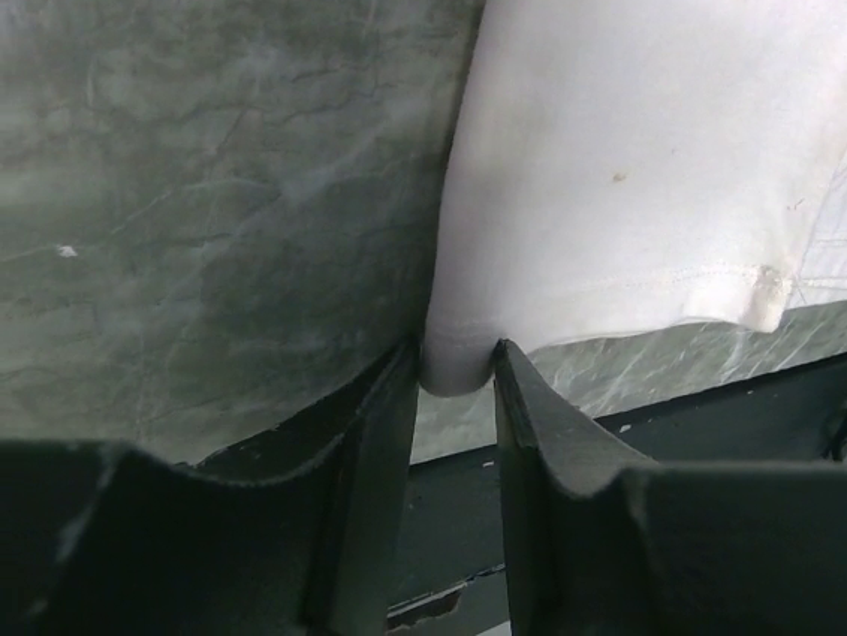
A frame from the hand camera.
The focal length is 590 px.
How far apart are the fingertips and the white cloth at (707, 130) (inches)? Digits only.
3.5
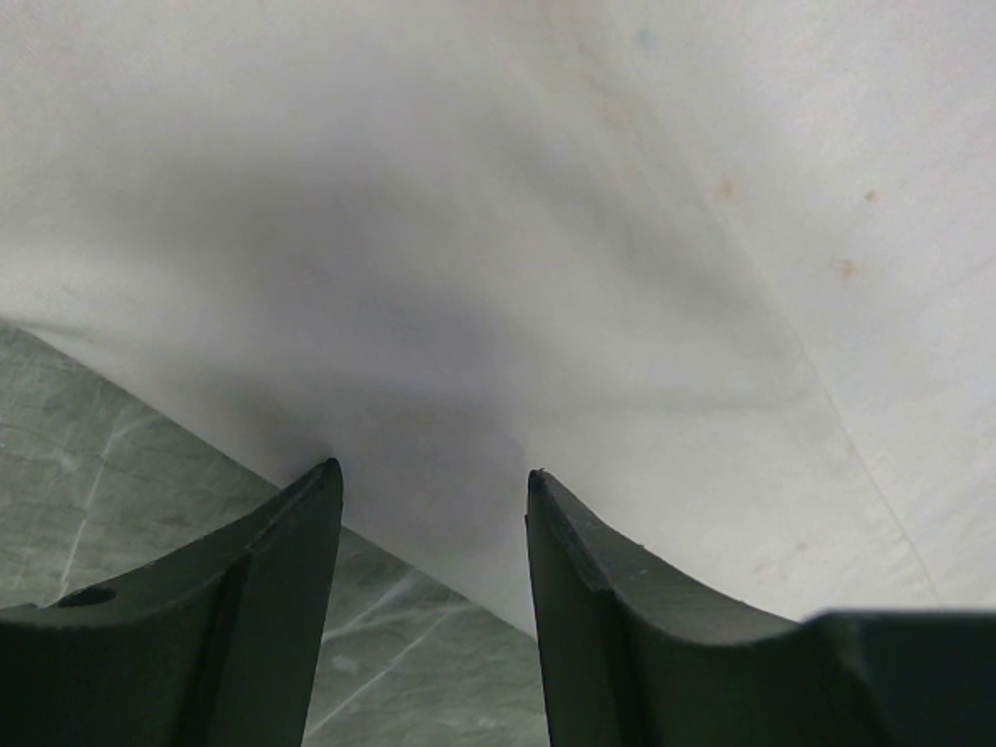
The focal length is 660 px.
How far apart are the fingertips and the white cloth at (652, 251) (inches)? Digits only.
3.0
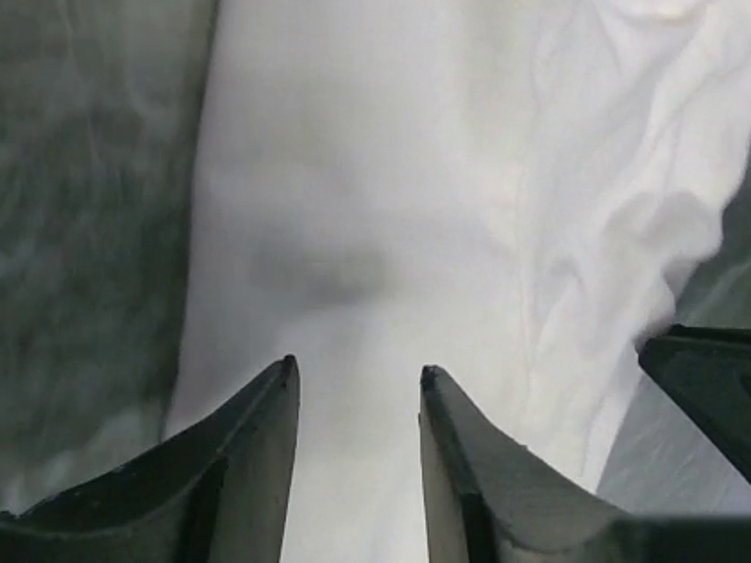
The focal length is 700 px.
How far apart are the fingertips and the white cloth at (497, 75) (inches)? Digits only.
3.3
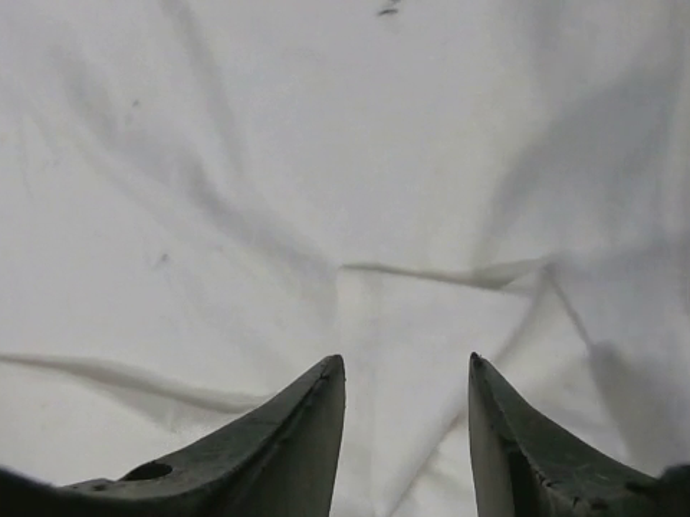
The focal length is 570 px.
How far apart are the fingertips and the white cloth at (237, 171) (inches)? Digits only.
5.9
